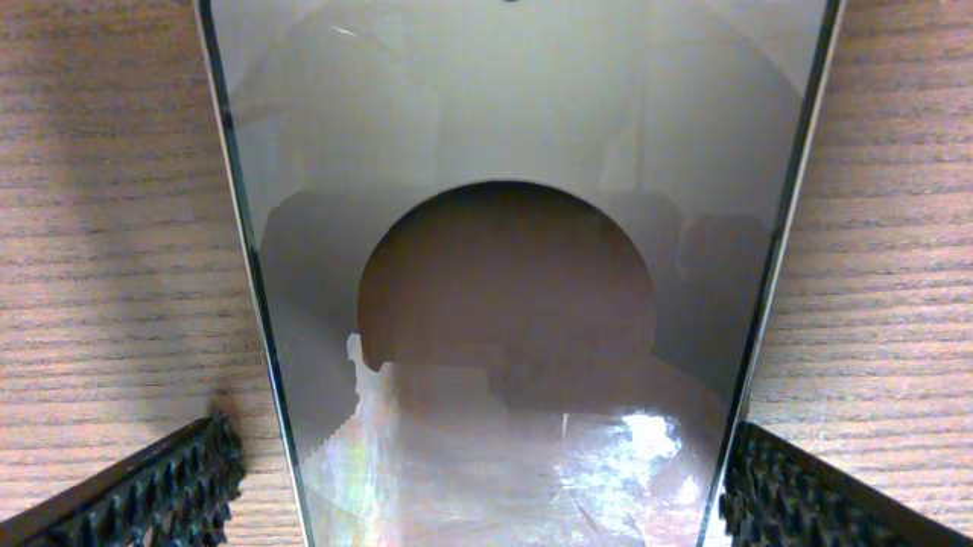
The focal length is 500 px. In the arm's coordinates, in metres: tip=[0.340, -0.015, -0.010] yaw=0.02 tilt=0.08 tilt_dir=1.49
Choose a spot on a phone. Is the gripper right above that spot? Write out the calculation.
Phone: pixel (514, 164)
Where the gripper would land: (485, 449)
Gap right in the picture ≈ 0.003 m
Gap up in the picture ≈ 0.055 m
Picture right, in the arm's axes = (cos(yaw), sin(yaw)) = (cos(0.02), sin(0.02)) = (1.000, 0.020)
Picture up, in the arm's axes = (-sin(yaw), cos(yaw)) = (-0.020, 1.000)
Move = gap right · picture right + gap up · picture up = 0.003 · (1.000, 0.020) + 0.055 · (-0.020, 1.000) = (0.002, 0.055) m
New position = tip + move = (0.340, -0.015) + (0.002, 0.055) = (0.342, 0.040) m
Distance to move = √(0.002² + 0.055²) = 0.055 m
Lined up (within 0.02 m)? 0.055 ≥ 0.02, so no
